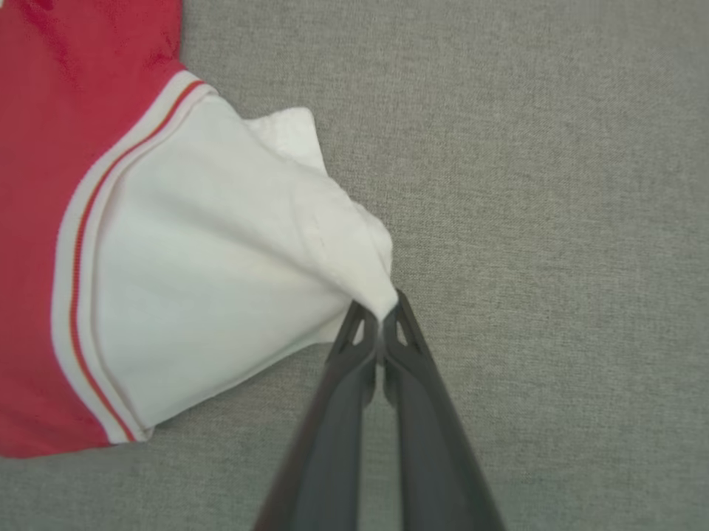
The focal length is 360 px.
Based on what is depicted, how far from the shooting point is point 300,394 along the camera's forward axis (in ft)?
0.481

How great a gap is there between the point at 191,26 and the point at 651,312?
24.9 centimetres

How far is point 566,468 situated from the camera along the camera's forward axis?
0.471 ft

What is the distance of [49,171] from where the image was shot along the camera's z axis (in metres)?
0.144

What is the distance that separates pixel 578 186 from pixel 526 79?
58 mm

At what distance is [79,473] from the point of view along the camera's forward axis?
0.144 meters

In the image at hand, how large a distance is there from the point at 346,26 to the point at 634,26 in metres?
0.152

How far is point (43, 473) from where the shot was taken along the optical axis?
0.474 feet

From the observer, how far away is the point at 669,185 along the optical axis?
0.161 meters

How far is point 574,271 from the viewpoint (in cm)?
15.3

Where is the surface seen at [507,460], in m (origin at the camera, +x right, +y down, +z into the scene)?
(0.063, 0.080, 0.144)

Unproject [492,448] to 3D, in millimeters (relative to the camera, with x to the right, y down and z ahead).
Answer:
(56, 75, 145)

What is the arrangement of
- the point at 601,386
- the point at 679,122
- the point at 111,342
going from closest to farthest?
1. the point at 111,342
2. the point at 601,386
3. the point at 679,122

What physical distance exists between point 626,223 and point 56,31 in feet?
0.882

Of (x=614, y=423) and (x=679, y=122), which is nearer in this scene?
(x=614, y=423)

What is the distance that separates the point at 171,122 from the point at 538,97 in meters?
0.162

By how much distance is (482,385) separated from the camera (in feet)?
0.483

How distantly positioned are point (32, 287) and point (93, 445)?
0.065 m

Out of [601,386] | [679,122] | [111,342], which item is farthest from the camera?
[679,122]

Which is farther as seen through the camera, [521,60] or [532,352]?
[521,60]

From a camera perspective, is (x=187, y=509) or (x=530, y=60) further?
(x=530, y=60)

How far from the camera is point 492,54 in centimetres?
17.1

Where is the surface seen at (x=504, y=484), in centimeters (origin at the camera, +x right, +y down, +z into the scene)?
(6.1, 9.0, 14.3)
